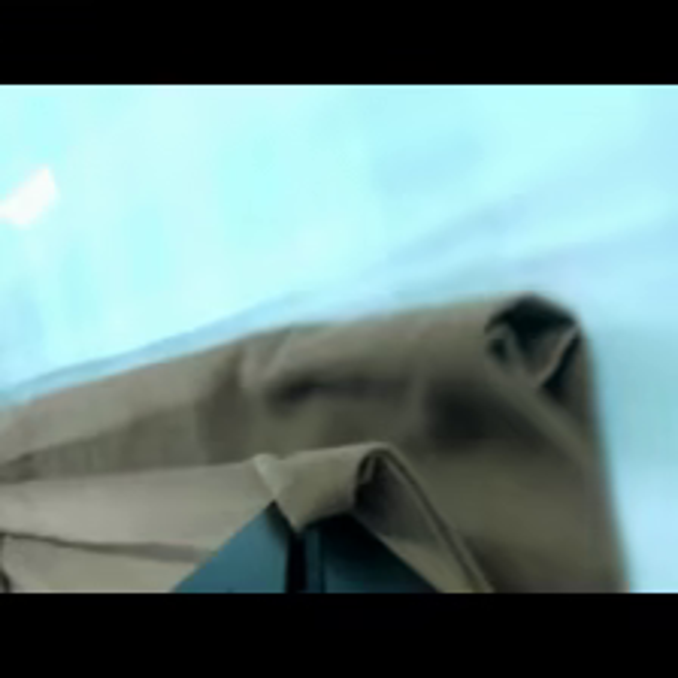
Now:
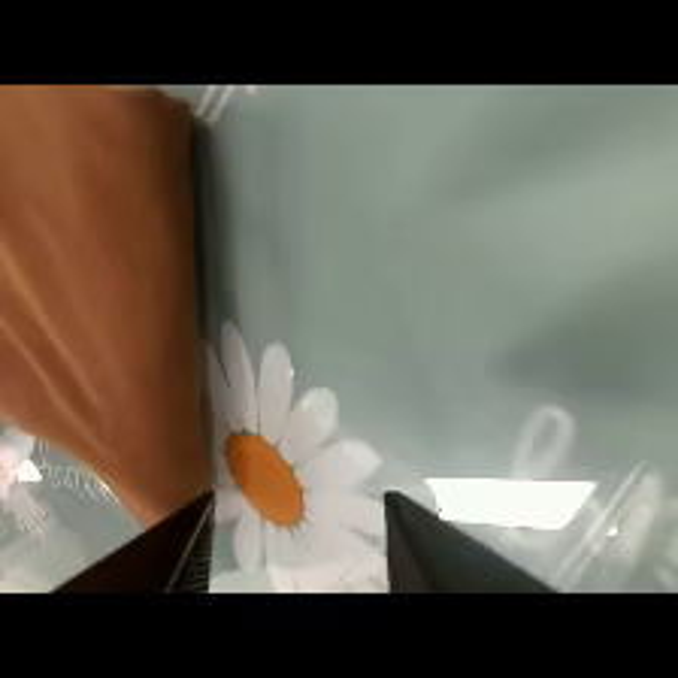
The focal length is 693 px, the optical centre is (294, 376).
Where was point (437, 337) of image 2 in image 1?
out of view
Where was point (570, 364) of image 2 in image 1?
out of view
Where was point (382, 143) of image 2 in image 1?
out of view
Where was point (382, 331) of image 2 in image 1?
out of view
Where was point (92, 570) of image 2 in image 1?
on the gripper
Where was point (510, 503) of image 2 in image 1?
out of view
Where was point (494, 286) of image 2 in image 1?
out of view
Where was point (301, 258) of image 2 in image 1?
out of view
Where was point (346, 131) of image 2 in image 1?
out of view
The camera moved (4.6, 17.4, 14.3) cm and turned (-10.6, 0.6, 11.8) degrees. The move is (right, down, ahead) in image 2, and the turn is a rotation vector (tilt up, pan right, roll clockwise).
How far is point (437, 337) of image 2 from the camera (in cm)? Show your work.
Match in image 1: out of view, so can't triangulate
Depth by eye ≈ 17.0 cm
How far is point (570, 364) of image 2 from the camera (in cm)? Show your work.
Match in image 1: out of view, so can't triangulate
Depth by eye ≈ 14.9 cm
